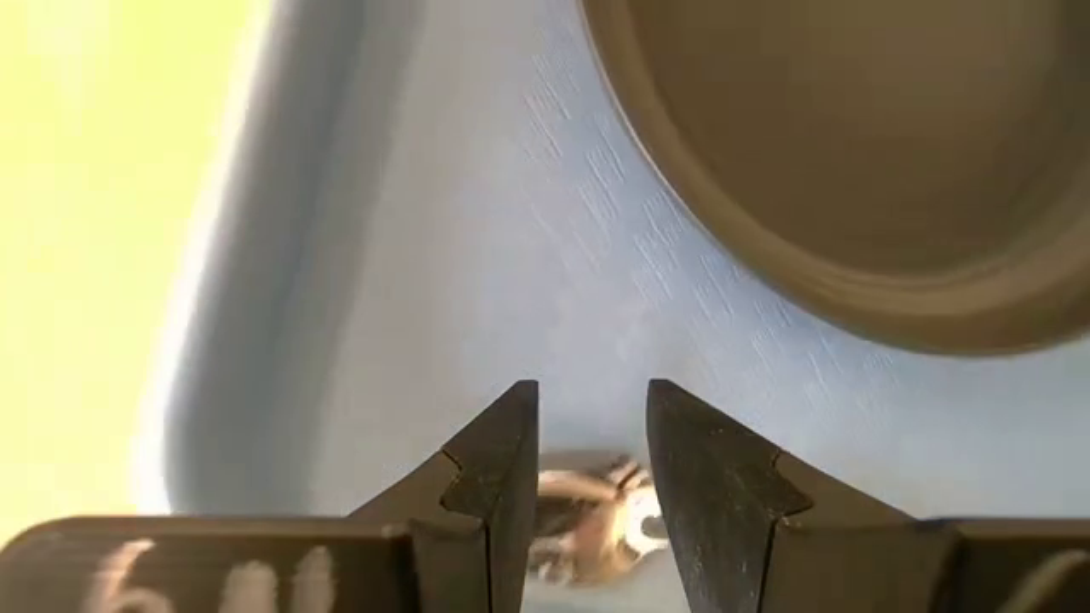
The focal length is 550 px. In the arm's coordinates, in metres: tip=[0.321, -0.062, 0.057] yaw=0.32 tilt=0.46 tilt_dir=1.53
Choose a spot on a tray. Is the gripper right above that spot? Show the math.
Tray: at (452, 247)
Where the gripper would land: (543, 387)
Offset right in the picture ~ -0.029 m
Offset up in the picture ~ 0.045 m
Picture right, in the arm's axes = (cos(yaw), sin(yaw)) = (cos(0.32), sin(0.32)) = (0.949, 0.315)
Picture up, in the arm's axes = (-sin(yaw), cos(yaw)) = (-0.315, 0.949)
Move = offset right * picture right + offset up * picture up = -0.029 * (0.949, 0.315) + 0.045 * (-0.315, 0.949) = (-0.042, 0.034) m
New position = tip + move = (0.321, -0.062) + (-0.042, 0.034) = (0.279, -0.028) m
Distance to move = sqrt((-0.042)**2 + 0.034**2) = 0.054 m
Lined up (within 0.02 m)? 0.054 >= 0.02, so no
